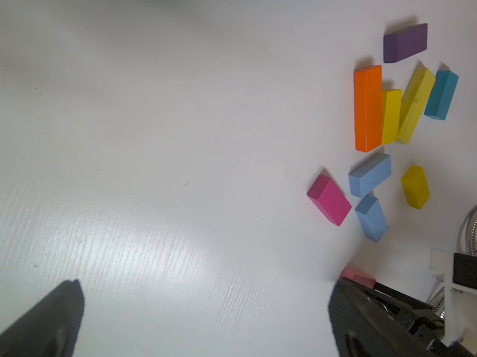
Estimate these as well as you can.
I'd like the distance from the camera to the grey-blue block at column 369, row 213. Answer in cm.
33.1 cm
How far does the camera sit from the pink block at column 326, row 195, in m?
0.285 m
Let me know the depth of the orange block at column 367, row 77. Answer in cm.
27.7 cm
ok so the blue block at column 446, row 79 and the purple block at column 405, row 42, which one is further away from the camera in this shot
The blue block
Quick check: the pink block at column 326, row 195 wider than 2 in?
No
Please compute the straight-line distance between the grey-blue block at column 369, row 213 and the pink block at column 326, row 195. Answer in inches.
3.7 in
